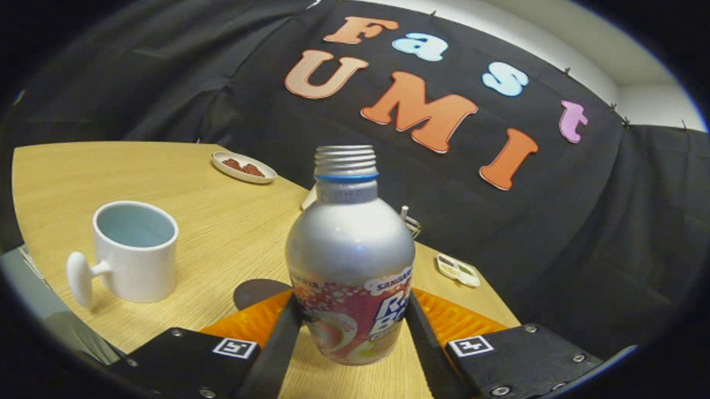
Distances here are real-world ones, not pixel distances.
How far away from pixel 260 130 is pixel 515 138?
3.667 ft

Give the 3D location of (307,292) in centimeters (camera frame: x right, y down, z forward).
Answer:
(-2.3, 5.2, 11.2)

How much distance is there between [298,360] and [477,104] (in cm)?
105.8

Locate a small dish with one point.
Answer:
[243, 167]

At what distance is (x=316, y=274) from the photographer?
0.104 meters

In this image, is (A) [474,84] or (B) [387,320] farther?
(A) [474,84]

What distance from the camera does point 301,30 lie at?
94.1 centimetres

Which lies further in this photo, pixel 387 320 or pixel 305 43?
pixel 305 43

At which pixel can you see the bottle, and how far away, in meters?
(350, 257), 0.101 meters

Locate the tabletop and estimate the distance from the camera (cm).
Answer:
(216, 226), 37.9 cm

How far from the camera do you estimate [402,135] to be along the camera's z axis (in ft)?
3.011

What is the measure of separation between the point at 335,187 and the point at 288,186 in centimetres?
83.4

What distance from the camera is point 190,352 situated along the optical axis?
55 millimetres

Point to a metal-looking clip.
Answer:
[409,221]

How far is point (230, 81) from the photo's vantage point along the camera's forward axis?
1001mm

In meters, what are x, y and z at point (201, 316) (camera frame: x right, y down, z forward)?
(-0.154, 0.136, 0.186)

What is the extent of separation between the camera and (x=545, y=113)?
77.5cm

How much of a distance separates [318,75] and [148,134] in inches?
33.65

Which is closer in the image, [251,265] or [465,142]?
[251,265]

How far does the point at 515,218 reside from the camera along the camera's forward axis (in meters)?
0.844

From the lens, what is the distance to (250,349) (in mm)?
68

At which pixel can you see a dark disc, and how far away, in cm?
(255, 291), 27.5 cm
